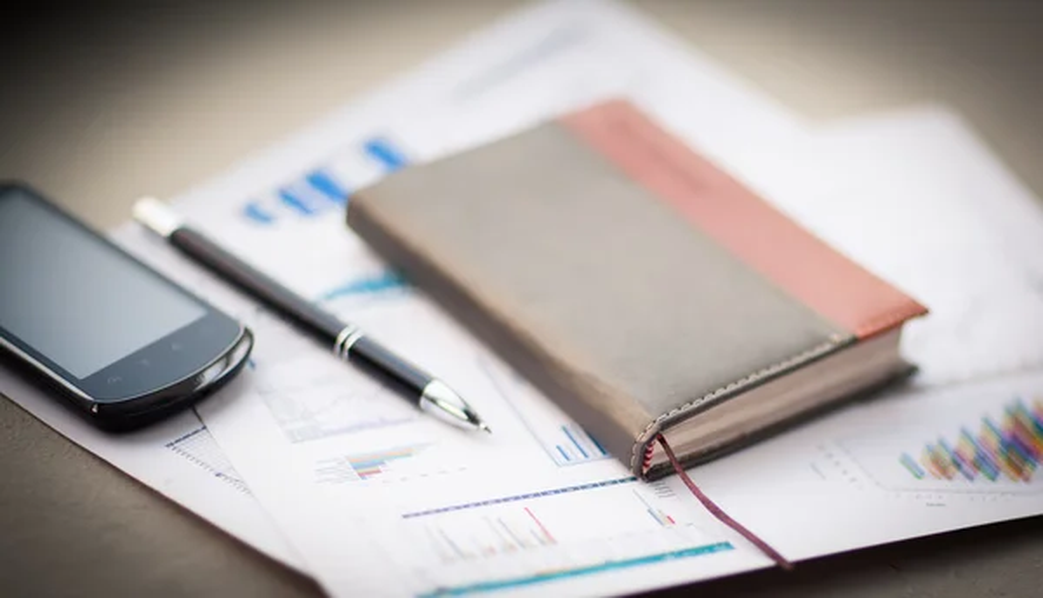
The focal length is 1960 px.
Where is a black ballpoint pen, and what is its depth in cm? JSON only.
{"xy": [312, 317], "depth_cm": 53.3}
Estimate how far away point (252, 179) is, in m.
0.601
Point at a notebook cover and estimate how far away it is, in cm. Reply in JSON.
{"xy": [619, 268], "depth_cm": 53.7}
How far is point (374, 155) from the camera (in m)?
0.618
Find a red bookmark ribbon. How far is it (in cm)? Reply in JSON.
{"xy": [722, 513], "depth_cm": 48.5}
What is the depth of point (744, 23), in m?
0.712
